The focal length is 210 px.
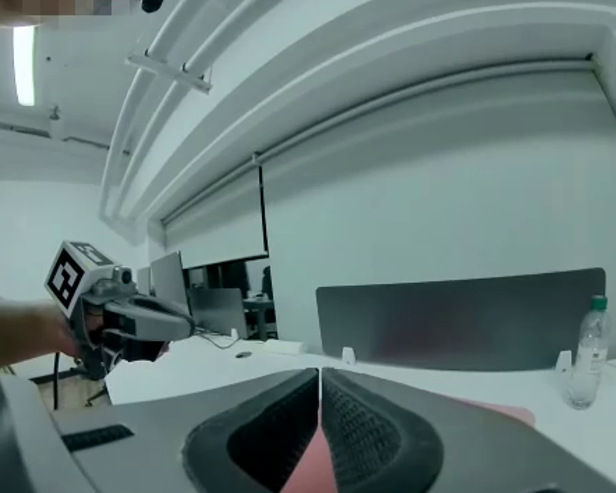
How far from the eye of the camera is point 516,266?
20.76 inches

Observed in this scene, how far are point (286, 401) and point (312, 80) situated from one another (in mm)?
1043

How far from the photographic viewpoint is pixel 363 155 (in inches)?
34.58

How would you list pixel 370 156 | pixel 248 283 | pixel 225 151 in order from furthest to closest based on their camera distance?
pixel 248 283, pixel 225 151, pixel 370 156

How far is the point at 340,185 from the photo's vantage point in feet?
3.102

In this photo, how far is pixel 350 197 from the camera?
0.917 metres

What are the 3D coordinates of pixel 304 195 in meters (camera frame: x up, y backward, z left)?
(0.261, -1.070, 0.019)

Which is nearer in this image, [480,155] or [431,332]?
[431,332]

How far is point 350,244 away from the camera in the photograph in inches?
36.00

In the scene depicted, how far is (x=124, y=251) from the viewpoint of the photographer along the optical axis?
7.843 feet

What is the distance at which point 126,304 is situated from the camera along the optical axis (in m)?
0.200

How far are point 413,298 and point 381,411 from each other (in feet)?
1.687

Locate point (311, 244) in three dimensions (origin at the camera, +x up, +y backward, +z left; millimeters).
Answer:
(11, -1040, -17)

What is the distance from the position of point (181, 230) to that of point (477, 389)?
241.4 cm

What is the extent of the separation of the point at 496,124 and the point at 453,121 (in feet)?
0.540

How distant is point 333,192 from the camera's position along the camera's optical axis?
3.172 ft

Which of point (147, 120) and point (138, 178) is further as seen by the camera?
point (138, 178)

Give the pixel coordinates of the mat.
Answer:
[517, 417]
